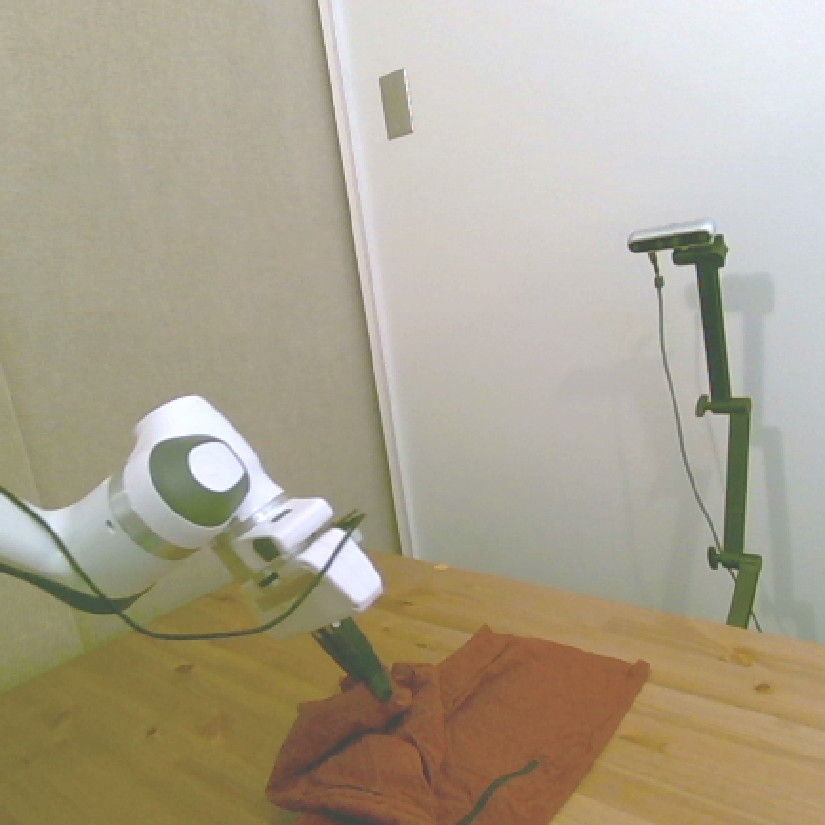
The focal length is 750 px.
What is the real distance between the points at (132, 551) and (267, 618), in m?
0.208
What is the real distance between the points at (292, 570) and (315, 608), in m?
0.045
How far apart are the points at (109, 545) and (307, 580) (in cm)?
17.4
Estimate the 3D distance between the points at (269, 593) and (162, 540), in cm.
17.3
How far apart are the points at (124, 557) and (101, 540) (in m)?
0.023
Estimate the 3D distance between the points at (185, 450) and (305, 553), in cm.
13.4
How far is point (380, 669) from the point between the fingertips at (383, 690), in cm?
2.4
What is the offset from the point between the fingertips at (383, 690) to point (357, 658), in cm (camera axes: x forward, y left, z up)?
-2.1, 2.5, 3.8
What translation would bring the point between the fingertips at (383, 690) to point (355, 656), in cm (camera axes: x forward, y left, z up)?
-2.2, 2.6, 4.0
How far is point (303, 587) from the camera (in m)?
0.702
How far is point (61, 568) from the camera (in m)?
0.617
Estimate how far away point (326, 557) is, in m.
0.662
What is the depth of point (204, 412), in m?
0.707
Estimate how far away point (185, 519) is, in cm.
60.3
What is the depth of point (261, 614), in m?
0.790
